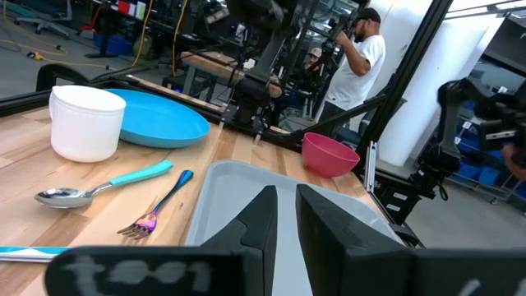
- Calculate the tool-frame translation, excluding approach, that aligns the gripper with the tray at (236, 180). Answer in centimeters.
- Left by 6.5 cm; down by 16.5 cm.
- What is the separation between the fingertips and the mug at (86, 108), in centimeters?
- 34.9 cm.
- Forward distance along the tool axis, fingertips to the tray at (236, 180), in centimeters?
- 34.7 cm.
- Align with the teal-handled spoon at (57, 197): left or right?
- Left.
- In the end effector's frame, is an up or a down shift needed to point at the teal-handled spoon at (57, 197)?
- Down.
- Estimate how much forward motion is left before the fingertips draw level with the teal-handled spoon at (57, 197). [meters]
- 0.152 m.
